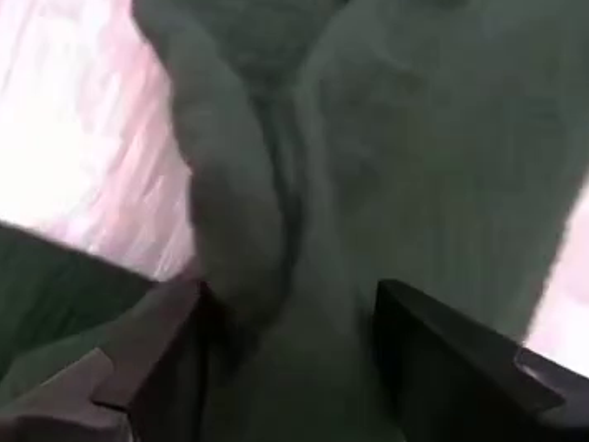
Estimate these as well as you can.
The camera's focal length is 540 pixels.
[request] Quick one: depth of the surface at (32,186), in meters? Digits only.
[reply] 0.170
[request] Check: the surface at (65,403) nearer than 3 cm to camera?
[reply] Nope
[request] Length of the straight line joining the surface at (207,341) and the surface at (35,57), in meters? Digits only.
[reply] 0.129
